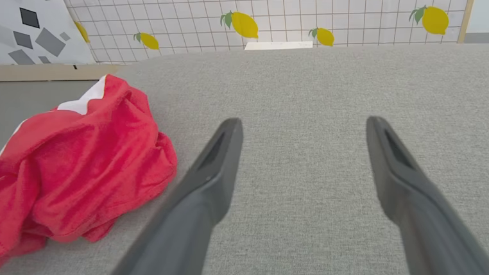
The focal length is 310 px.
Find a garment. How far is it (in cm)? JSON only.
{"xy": [65, 175], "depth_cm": 22.8}
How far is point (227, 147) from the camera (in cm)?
9.3
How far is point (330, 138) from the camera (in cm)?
31.1
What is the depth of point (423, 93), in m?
0.360
